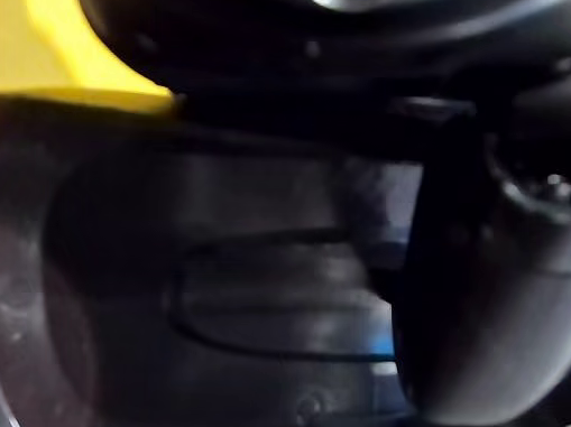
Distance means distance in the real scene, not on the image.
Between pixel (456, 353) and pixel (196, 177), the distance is 0.07 metres.
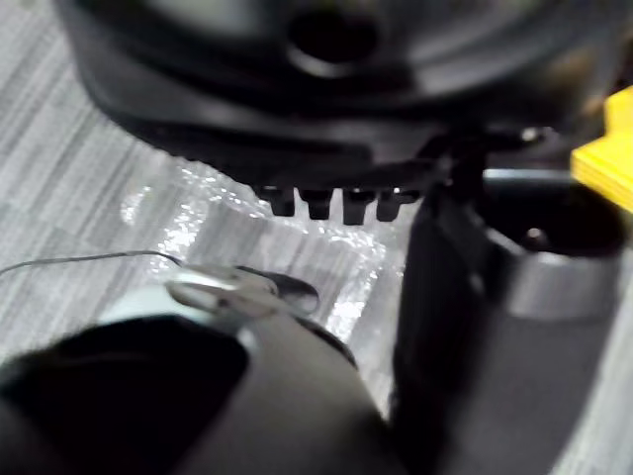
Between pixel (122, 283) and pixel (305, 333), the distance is 0.64 metres.
